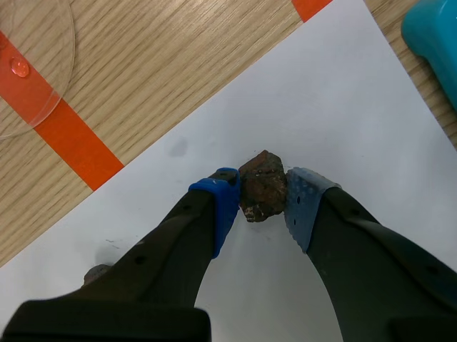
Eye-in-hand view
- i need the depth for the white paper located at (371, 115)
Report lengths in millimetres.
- About 116 millimetres from the camera.
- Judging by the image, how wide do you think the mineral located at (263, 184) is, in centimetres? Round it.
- I'd say 2 centimetres.
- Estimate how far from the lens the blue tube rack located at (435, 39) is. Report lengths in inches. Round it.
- The blue tube rack located at (435, 39) sits about 4 inches away.
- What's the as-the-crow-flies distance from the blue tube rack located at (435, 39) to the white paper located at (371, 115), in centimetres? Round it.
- approx 3 centimetres
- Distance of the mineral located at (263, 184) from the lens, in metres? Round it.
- 0.13 metres from the camera.
